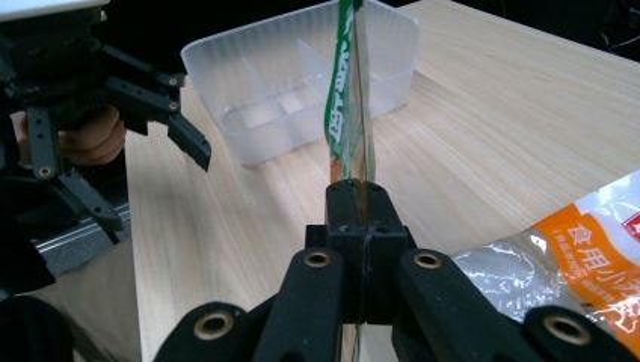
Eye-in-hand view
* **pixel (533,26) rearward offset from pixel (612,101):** 88 centimeters.
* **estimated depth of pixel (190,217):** 31 centimeters.
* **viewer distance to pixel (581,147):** 31 centimeters.
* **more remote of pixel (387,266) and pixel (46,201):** Pixel (46,201).
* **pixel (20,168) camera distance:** 19 centimeters.
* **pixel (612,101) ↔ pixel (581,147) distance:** 9 centimeters.
